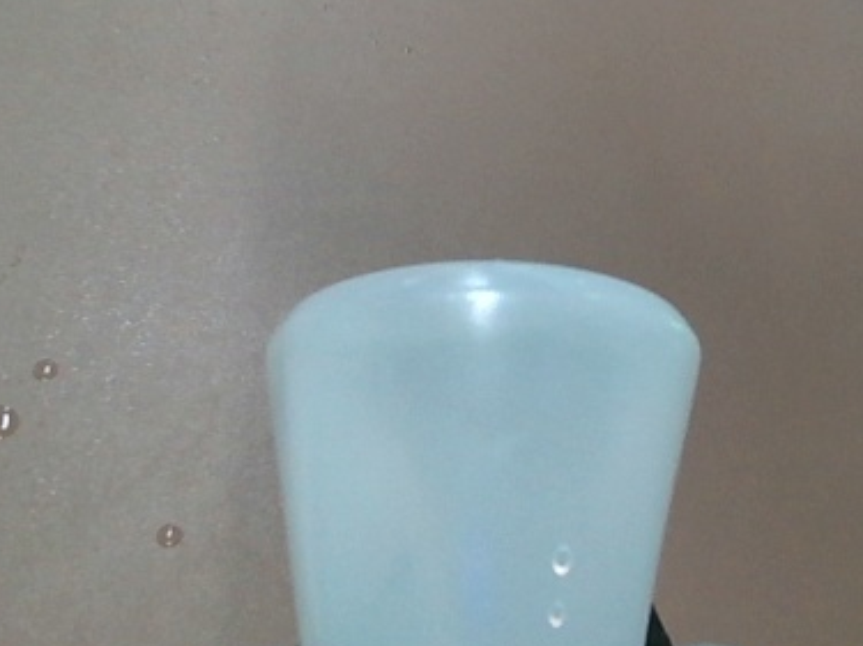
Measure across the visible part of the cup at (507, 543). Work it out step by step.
Physical span ~ 5.2 cm
Edges: (291, 543), (659, 543)
Span in pixels = 659 - 291 = 368 px
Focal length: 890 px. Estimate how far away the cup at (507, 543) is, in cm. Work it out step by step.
Distance from the camera = focal length * physical span / span in pixels = 890 * 5.2 / 368 = 12.6 cm
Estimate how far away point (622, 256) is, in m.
0.377
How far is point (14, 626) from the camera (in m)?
0.265
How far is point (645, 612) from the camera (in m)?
0.122
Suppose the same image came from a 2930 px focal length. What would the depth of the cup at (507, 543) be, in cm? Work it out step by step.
Distance from the camera = focal length * physical span / span in pixels = 2930 * 5.2 / 368 = 41.4 cm
